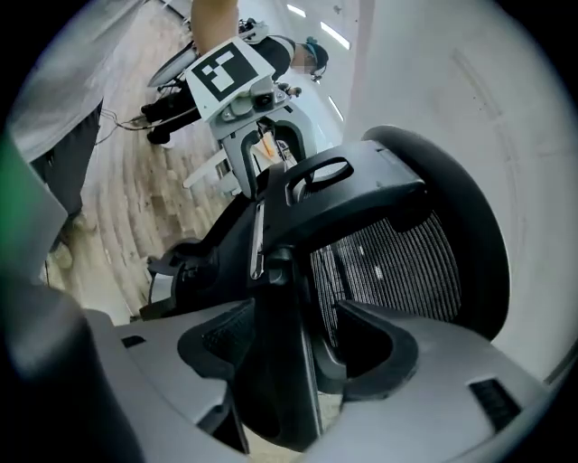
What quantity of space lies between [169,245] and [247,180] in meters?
1.701

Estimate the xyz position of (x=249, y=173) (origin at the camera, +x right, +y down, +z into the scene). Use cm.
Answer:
(-6.4, -9.2, 20.1)

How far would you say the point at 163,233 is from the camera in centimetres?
121.7

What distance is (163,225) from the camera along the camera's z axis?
1.234 m

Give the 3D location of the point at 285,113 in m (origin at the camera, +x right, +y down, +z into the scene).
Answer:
(-0.007, -0.187, 0.177)

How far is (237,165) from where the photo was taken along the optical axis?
0.192 metres

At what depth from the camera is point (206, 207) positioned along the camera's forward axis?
6.325 feet

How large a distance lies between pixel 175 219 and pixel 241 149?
1.818m

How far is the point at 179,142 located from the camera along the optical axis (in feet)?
5.271

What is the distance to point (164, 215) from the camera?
1.281 meters

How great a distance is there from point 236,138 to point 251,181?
73mm

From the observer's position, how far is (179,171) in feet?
5.148

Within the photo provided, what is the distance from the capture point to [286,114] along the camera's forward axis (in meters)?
0.177
